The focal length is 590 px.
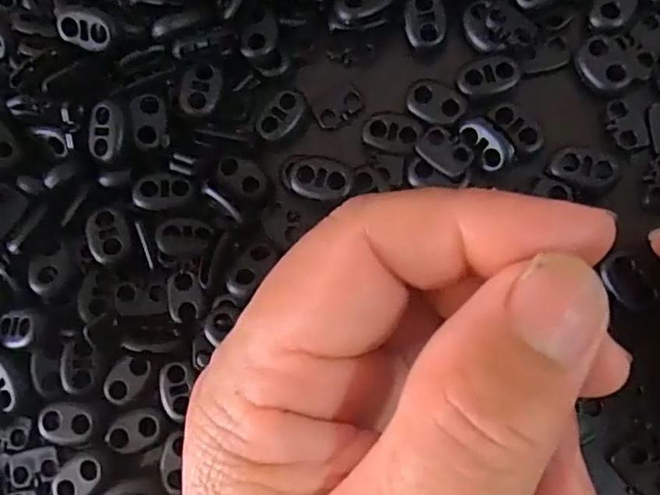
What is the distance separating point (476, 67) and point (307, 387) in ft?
0.464

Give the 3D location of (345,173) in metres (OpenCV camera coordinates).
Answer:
(0.005, -0.024, 0.189)

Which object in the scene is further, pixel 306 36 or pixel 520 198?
pixel 306 36

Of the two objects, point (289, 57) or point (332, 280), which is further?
point (289, 57)

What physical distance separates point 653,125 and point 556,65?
0.121 ft

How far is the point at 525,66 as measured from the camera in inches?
7.89

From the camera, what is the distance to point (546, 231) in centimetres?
9.5

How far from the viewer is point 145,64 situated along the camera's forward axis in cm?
20.0

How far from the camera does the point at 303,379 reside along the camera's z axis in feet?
0.311

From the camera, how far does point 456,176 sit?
19.0cm

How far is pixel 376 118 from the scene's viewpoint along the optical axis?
19.9cm

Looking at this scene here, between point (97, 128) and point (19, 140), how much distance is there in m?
0.030

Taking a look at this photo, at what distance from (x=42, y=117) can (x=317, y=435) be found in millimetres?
154

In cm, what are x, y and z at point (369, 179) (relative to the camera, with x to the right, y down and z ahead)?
(1.3, -2.3, 19.6)

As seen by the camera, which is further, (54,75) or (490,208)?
(54,75)

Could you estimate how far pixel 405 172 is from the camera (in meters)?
0.197

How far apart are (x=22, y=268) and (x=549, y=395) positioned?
6.79 inches

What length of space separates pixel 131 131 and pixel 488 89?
12.0 centimetres

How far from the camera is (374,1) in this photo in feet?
0.652

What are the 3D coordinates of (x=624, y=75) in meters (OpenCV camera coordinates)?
(0.096, -0.056, 0.191)

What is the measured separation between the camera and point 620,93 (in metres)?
0.197
